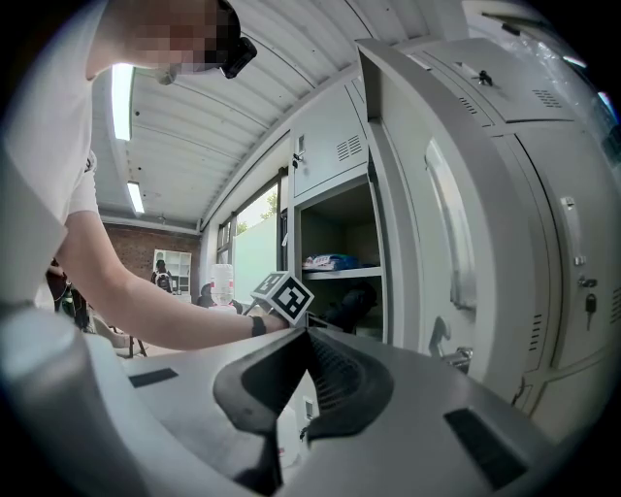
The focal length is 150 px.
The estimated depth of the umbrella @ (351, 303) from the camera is 34 centimetres.
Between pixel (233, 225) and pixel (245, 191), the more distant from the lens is pixel (233, 225).
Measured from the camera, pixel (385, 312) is 24 centimetres away.
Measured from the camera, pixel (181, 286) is 300 centimetres away.
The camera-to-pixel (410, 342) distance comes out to 11 centimetres.
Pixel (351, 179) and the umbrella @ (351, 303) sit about 30 centimetres from each other.
